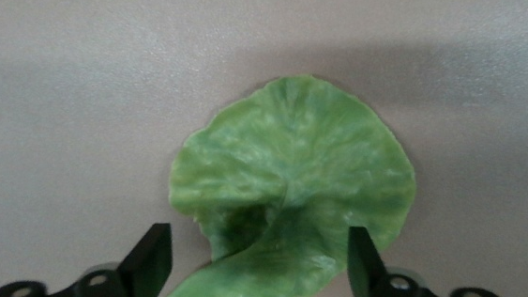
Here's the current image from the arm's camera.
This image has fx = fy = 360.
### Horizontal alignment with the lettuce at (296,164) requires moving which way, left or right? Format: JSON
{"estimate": "right"}

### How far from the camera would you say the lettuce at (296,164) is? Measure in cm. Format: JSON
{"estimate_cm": 18.2}

